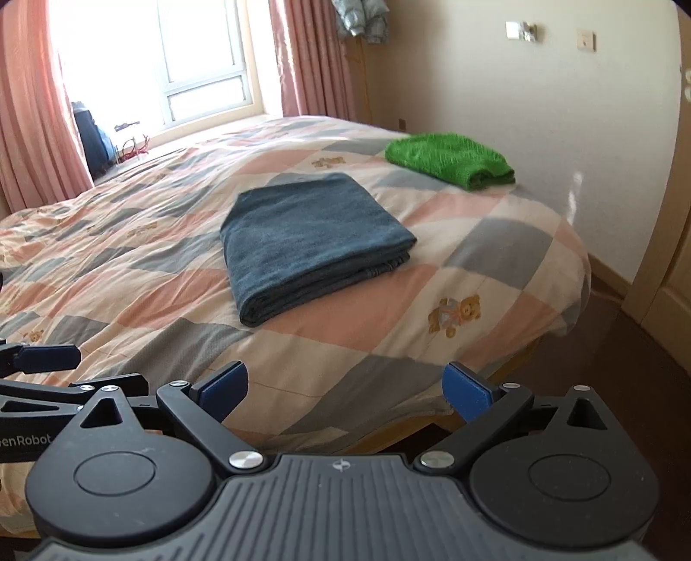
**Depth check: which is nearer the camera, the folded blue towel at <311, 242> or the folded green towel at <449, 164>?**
the folded blue towel

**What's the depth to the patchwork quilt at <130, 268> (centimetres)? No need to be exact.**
around 48 cm

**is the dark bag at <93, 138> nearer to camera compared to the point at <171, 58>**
yes

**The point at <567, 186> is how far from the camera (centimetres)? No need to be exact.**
around 115 cm

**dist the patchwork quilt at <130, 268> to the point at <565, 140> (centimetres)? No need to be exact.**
around 161 cm

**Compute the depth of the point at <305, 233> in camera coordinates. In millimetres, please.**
around 429 mm

